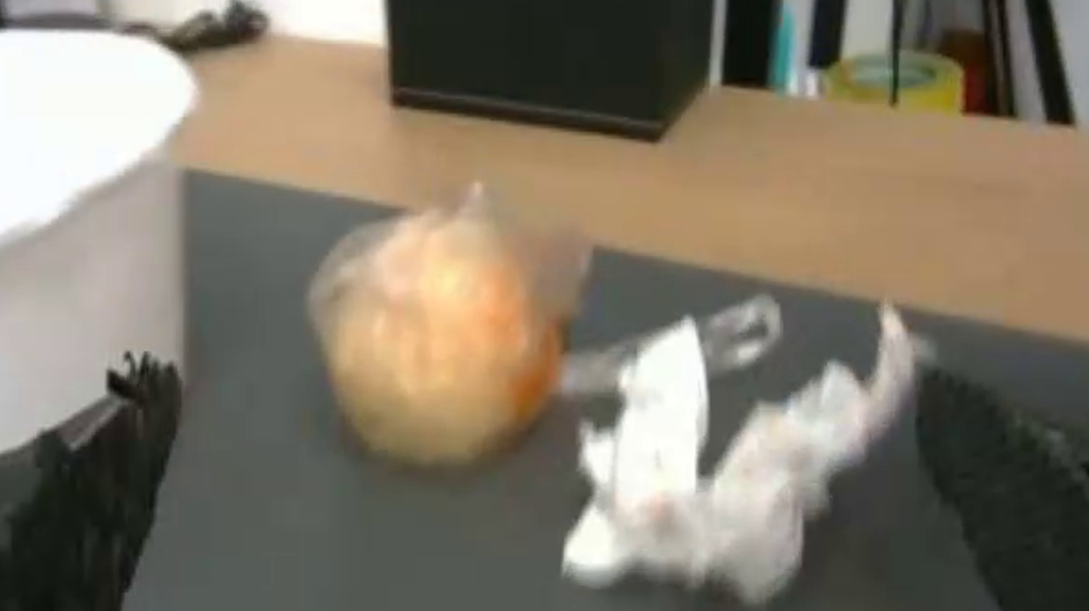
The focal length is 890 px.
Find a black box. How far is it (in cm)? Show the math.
Location: (533, 8)
Endpoints: (386, 10), (711, 21)
Apparent size = sqrt((711 - 386)**2 + (21 - 10)**2) = 325 px
True size ~ 21.3 cm
Depth = focal length * true size / apparent size = 890 * 21.3 / 325 = 58.3 cm
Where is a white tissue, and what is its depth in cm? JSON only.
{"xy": [656, 520], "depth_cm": 24.0}
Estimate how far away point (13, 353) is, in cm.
24.5
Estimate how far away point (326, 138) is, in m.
0.564
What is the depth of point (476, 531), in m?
0.271
